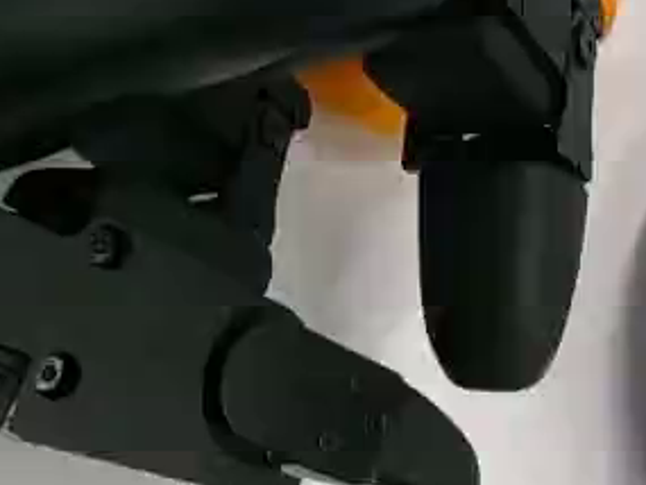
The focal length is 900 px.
Q1. dist point <78, 411> to point <601, 175>? Answer in metres. Round it. Return JSON.
A1. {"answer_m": 0.19}

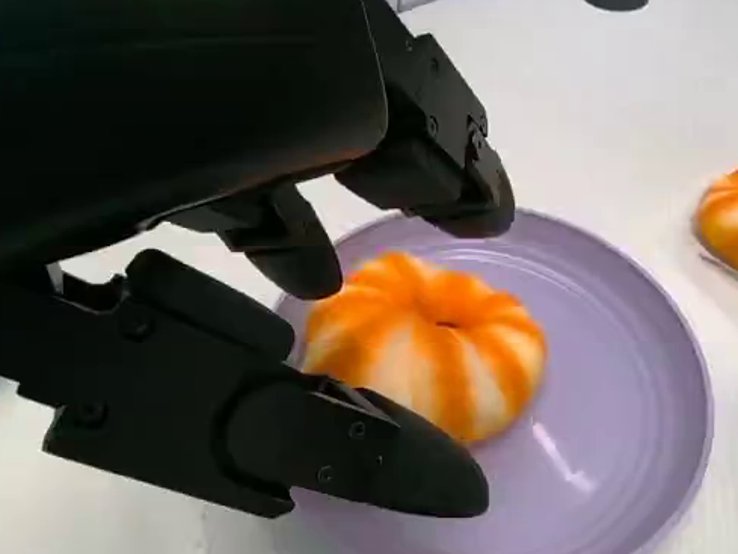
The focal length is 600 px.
Q2. dist point <640, 420> to point <667, 6>? Answer in metres. Round it. Return JSON.
A2. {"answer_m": 0.42}

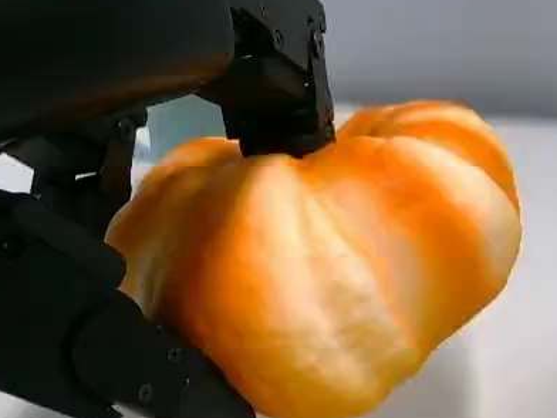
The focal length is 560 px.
Q3. dist point <471, 361> to point <552, 414>? Answer in metres. Round it. Return JSON.
A3. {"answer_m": 0.03}

